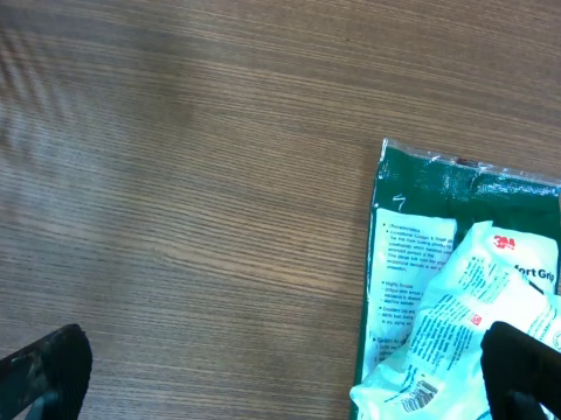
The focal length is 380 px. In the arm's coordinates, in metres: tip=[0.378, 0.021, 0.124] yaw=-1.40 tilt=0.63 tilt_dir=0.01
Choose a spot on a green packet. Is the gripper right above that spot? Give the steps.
Green packet: at (442, 193)
Going straight down, the gripper lands at: (258, 304)
Offset right in the image ~ 0.118 m
Offset up in the image ~ 0.072 m
Image right, in the arm's axes = (cos(yaw), sin(yaw)) = (cos(-1.40), sin(-1.40)) = (0.170, -0.985)
Image up, in the arm's axes = (-sin(yaw), cos(yaw)) = (0.985, 0.170)
Move = offset right * image right + offset up * image up = 0.118 * (0.170, -0.985) + 0.072 * (0.985, 0.170) = (0.091, -0.104) m
Target = tip + move = (0.378, 0.021) + (0.091, -0.104) = (0.469, -0.083) m
Distance to move = sqrt(0.091**2 + (-0.104)**2) = 0.138 m
Lined up (within 0.02 m)? 0.138 >= 0.02, so no
